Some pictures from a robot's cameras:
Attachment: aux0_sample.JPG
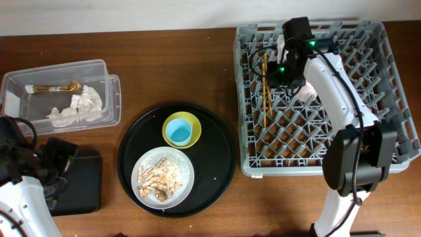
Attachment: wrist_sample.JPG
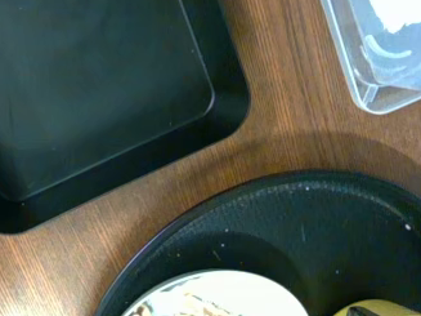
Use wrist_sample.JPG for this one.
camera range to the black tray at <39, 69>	10.4 inches
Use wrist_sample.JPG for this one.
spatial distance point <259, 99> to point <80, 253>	6.9 inches
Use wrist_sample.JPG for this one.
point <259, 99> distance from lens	12.6 inches
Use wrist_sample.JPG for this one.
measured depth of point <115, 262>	12.2 inches
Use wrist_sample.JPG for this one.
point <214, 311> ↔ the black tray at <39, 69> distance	9.0 inches
